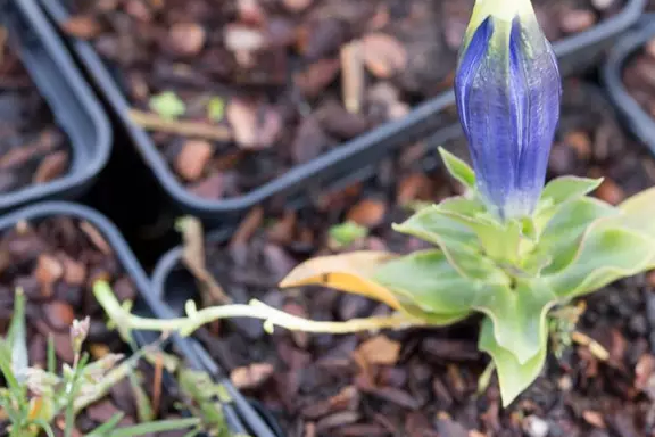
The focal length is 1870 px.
[INFO] the wood chip at pixel (351, 76) width estimate: 4 millimetres.
[INFO] deeper object, the wood chip at pixel (351, 76) vs the gentian plant at pixel (496, 215): The wood chip.
[INFO] the wood chip at pixel (351, 76) long side: 14 millimetres.
[INFO] depth of the blue flower bud: 279 millimetres.
